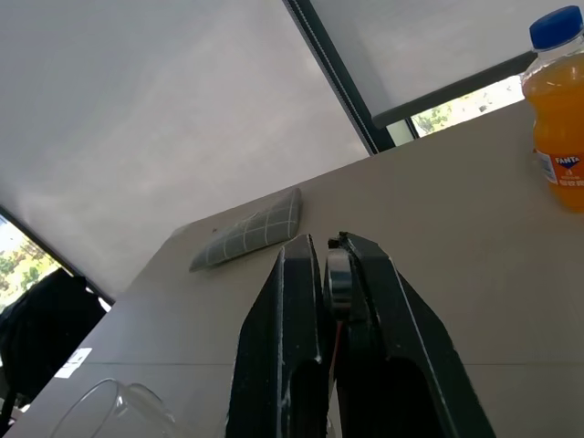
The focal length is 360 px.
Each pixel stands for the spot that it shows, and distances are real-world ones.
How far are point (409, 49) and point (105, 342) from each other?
78.2cm

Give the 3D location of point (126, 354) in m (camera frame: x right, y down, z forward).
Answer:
(-0.264, 0.223, 0.587)

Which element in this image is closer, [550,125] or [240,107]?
[550,125]

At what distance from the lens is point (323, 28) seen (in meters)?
0.671

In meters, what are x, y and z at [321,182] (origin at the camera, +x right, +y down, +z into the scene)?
(0.063, -0.068, 0.669)

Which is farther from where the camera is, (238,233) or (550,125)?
(238,233)

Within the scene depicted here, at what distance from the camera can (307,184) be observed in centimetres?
69.1

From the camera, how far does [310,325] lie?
0.062m

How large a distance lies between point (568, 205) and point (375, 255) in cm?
32.4

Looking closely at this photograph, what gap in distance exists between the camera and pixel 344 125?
0.794 meters

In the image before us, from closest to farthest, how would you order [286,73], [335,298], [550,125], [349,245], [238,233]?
[335,298], [349,245], [550,125], [238,233], [286,73]

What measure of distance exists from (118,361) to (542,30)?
67.4cm

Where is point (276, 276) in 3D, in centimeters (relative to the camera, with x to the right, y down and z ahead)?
(-0.2, 1.2, 7.4)

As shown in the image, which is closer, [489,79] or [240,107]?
[489,79]

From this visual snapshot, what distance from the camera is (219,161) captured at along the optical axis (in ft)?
3.211

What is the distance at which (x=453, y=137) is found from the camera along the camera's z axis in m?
0.524

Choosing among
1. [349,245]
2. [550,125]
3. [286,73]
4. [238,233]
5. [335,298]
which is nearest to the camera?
[335,298]

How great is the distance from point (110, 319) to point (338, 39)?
0.721 metres

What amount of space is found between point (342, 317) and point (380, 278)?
13 millimetres

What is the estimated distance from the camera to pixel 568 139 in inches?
10.67

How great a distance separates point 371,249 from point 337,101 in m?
0.741

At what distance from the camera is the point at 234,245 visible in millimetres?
590

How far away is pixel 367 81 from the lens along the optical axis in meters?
0.714
